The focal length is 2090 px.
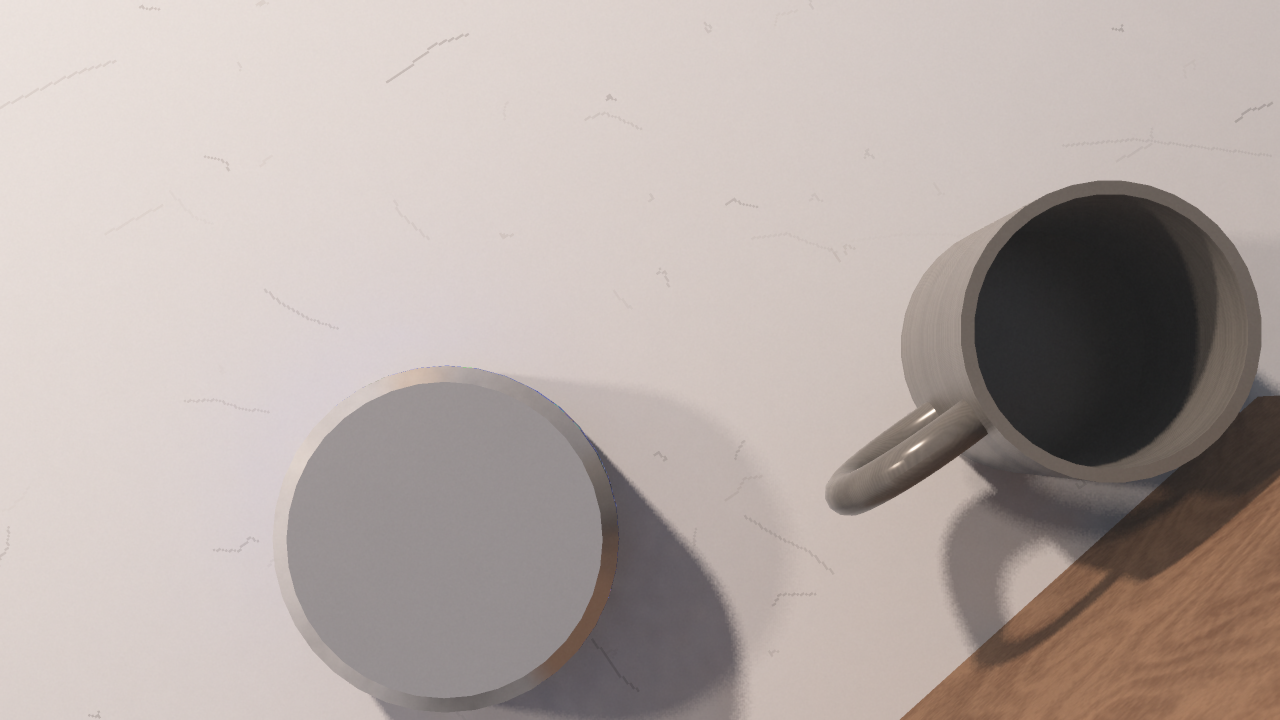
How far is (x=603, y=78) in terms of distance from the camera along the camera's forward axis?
0.549 metres

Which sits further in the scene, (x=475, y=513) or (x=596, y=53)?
(x=596, y=53)

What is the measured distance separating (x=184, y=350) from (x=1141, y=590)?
0.249 m

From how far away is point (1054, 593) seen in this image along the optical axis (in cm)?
53.4

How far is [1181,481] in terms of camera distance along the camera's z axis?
0.533 metres

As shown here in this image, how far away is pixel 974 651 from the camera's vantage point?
1.791ft

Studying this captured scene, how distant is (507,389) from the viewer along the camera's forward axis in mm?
512

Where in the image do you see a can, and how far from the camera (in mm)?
(446, 538), 510 mm

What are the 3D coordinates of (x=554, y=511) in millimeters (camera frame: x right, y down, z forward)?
(-21, 37, 510)

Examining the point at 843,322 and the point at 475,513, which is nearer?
the point at 475,513

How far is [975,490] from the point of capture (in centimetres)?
54.7

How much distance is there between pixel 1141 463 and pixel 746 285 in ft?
0.416

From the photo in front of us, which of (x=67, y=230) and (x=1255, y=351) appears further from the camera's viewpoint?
(x=67, y=230)

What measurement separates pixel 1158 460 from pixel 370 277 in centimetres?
20.9

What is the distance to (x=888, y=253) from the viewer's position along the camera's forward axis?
54.9 cm

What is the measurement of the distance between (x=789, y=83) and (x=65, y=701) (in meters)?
0.248

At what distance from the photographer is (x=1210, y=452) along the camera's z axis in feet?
1.757

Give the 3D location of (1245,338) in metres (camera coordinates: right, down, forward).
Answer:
(0.133, -0.005, 0.459)
